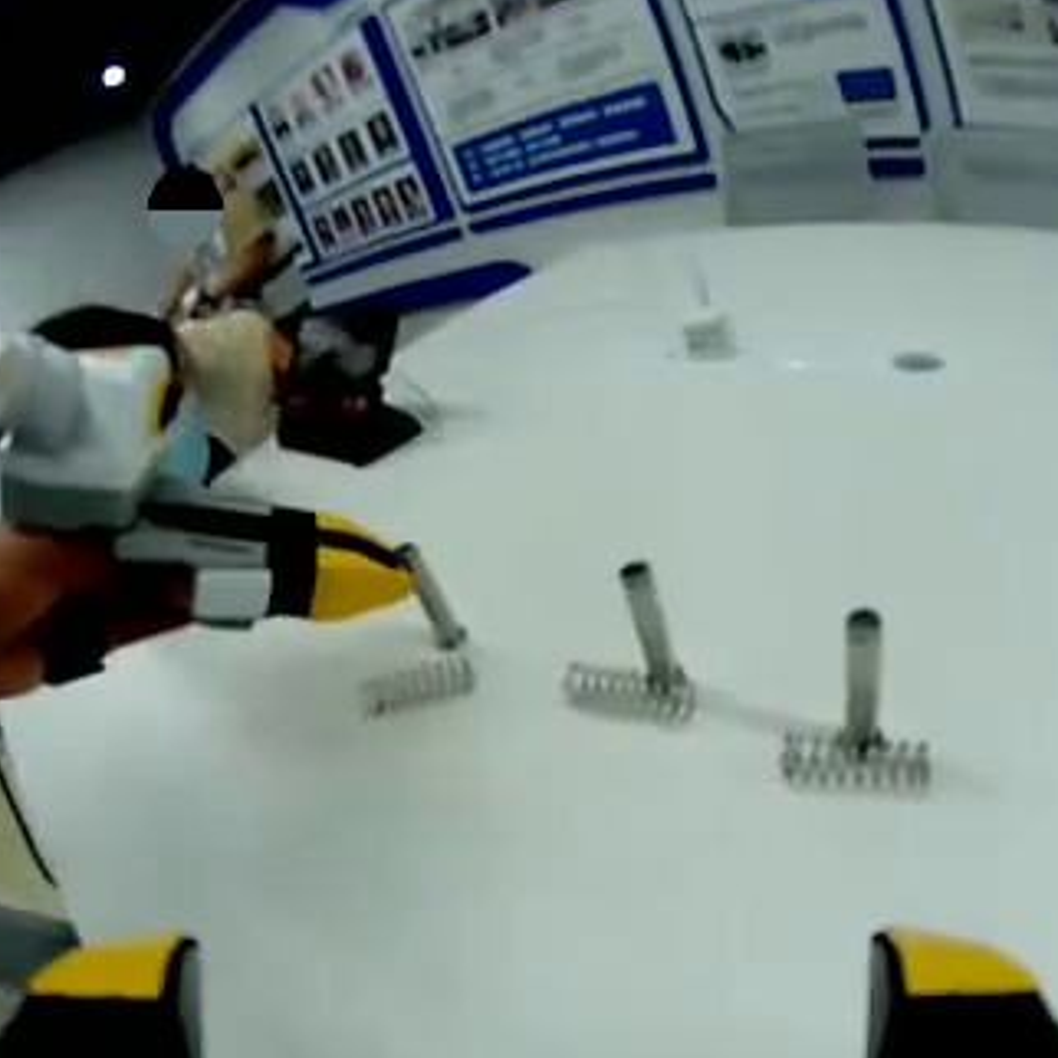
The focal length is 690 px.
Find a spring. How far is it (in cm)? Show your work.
Location: (441, 678)
Edge pixels: (363, 703), (470, 669)
Size in the image = √((470 − 363)² + (703 − 669)²) = 112 px
Actual size ≈ 5.5 cm
Distance = focal length × actual size / size in the image = 690 × 5.5 / 112 = 33.9 cm
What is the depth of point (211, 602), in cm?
24.6
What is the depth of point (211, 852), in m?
0.276
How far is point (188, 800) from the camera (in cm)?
31.0
